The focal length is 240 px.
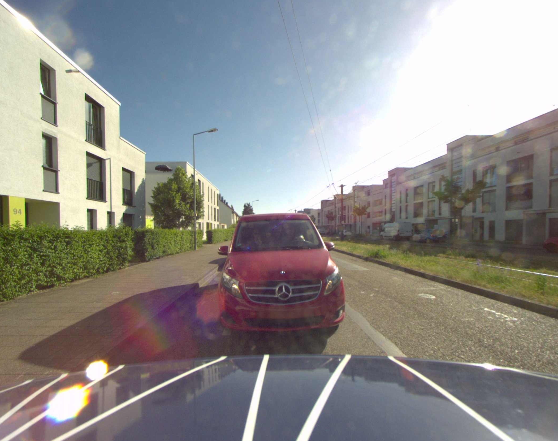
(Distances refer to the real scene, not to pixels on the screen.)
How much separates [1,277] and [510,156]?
37.6 metres

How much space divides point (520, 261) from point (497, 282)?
8.53 metres

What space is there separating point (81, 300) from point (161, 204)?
12588mm

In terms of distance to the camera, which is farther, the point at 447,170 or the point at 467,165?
the point at 447,170

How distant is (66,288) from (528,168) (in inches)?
1485

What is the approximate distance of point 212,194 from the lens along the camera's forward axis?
40.0m

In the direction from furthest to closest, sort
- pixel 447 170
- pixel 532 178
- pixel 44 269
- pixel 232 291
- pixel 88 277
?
pixel 447 170, pixel 532 178, pixel 88 277, pixel 44 269, pixel 232 291

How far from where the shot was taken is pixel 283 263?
144 inches

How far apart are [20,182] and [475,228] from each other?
40.9 metres

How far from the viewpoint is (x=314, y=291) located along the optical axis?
3.08m

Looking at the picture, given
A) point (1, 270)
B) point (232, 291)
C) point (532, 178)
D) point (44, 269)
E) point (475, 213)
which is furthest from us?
point (475, 213)

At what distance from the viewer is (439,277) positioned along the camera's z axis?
22.7 ft

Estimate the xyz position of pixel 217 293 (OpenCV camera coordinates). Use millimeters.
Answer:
(-869, 1015, 3263)

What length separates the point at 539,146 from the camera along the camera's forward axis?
79.2ft

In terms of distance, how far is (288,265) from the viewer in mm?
3611

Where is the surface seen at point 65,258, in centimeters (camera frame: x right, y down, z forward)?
(-546, 96, 584)

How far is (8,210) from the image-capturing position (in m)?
7.82

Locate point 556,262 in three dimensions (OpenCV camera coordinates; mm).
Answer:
(12540, 1943, 11578)

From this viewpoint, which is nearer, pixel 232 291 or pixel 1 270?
pixel 232 291

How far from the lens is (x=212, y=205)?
39.7m

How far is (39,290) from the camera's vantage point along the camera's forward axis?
5.20 m

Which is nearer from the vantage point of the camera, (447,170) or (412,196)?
(447,170)

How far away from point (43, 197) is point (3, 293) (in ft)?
21.6
